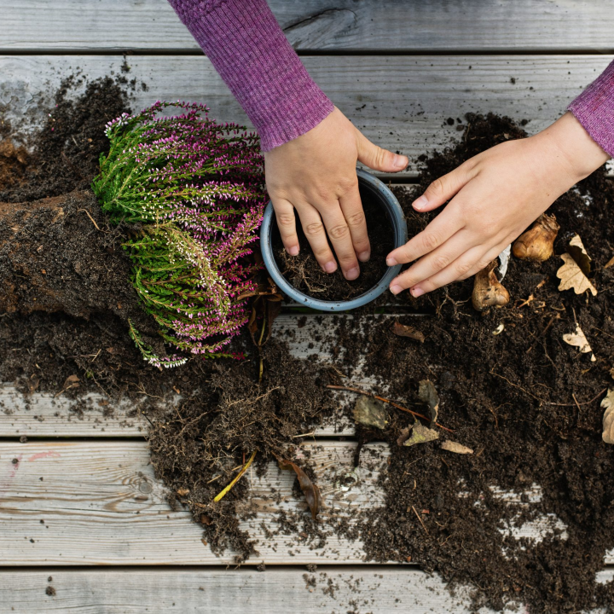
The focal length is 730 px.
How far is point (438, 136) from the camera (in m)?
0.63
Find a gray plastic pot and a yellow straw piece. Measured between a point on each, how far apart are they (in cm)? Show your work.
Gray plastic pot: at (371, 293), depth: about 55.5 cm
Yellow straw piece: at (235, 478), depth: about 61.2 cm
Offset across the image: about 18.9 cm
Depth offset = 61.2 - 55.5 = 5.7 cm
Distance = sqrt(offset across the image^2 + depth offset^2) = sqrt(18.9^2 + 5.7^2) = 19.7 cm
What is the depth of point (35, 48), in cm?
63.3
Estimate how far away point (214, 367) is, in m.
0.61
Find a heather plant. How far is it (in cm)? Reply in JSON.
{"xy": [187, 222], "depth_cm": 53.7}
